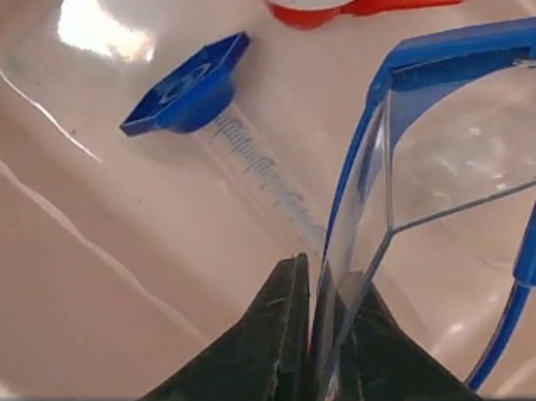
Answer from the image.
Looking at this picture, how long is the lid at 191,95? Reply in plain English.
That's around 4.6 centimetres.
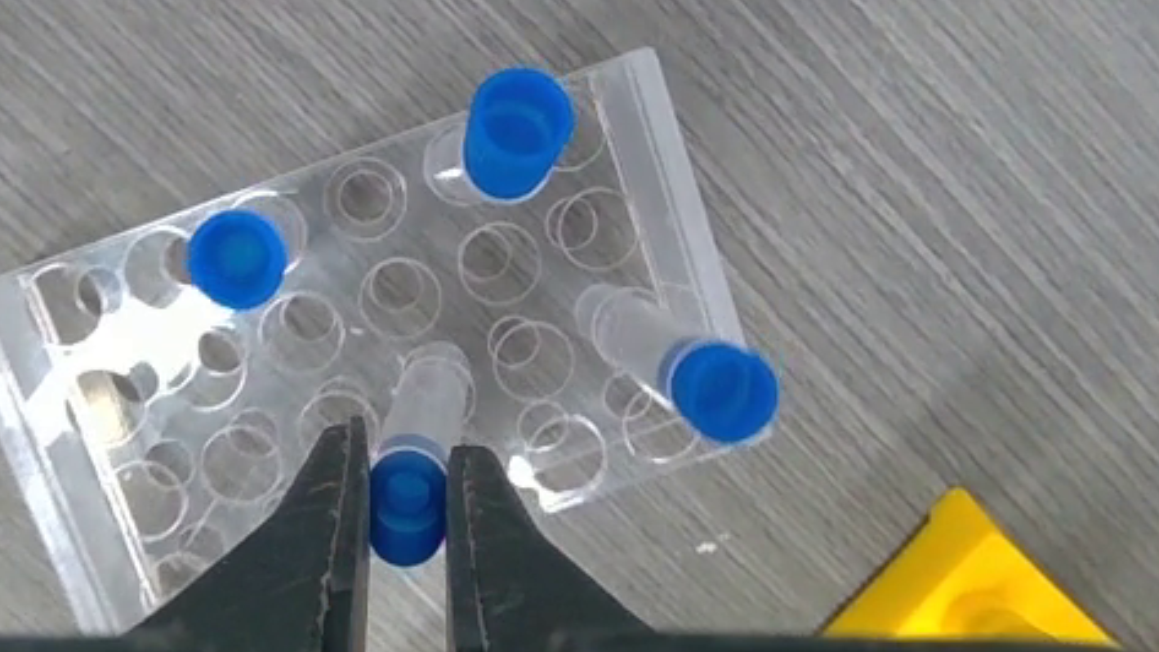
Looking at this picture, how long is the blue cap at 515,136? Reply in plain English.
That's around 1.7 centimetres.
